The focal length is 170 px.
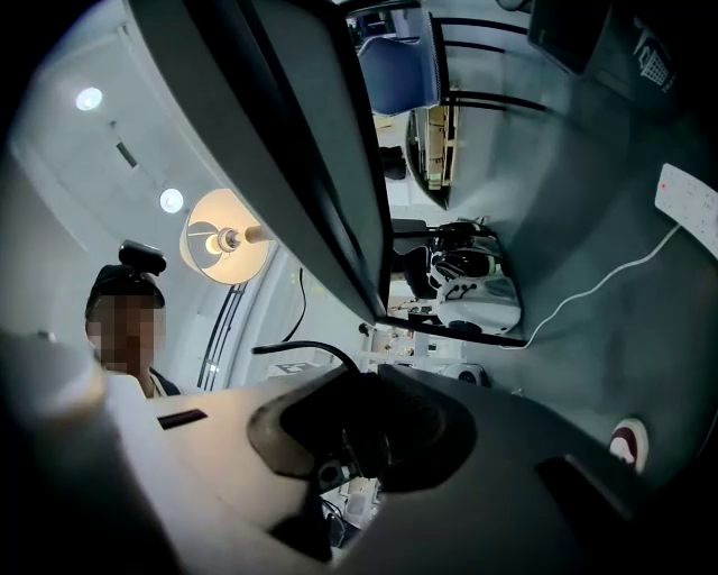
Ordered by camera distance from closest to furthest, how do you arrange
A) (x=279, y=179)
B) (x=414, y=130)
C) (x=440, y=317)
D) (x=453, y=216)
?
1. (x=279, y=179)
2. (x=440, y=317)
3. (x=414, y=130)
4. (x=453, y=216)

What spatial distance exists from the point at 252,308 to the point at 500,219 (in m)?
2.871

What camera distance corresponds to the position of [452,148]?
1518mm

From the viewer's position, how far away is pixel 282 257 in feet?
8.245

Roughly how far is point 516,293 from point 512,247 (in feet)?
0.818

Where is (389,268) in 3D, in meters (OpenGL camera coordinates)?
(0.136, 0.066, -0.880)

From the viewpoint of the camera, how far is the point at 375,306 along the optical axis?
643 mm

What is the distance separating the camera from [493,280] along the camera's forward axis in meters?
0.730

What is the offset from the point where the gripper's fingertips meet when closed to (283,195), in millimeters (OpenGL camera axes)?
(-101, 167, -93)

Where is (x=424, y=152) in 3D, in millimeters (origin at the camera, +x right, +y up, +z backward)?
(751, 1602, -1733)

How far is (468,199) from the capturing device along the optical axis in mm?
1379

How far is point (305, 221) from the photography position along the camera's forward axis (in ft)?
0.838

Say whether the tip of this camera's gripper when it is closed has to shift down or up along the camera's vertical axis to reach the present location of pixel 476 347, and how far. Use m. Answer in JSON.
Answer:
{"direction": "down", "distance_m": 0.515}

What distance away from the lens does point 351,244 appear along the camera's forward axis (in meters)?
0.330

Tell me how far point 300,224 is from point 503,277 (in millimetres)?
944

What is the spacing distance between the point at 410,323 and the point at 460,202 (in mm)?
1645

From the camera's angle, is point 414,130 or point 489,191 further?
point 414,130

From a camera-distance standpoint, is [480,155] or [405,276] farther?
[405,276]

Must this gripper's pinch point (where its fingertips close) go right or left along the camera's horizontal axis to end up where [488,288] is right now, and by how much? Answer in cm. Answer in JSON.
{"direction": "right", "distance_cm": 61.9}

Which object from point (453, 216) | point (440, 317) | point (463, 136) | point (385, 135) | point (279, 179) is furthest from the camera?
point (385, 135)

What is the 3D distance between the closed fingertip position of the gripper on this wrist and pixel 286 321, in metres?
3.081

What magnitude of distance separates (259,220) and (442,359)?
170.5 centimetres

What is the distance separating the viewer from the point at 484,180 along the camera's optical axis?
3.221ft

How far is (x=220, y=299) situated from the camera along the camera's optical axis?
229.7cm

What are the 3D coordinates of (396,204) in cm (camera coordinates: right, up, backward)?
(66.8, 156.7, -326.2)

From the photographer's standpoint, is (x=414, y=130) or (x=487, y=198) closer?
(x=487, y=198)

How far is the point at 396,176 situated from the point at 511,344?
303.8 centimetres
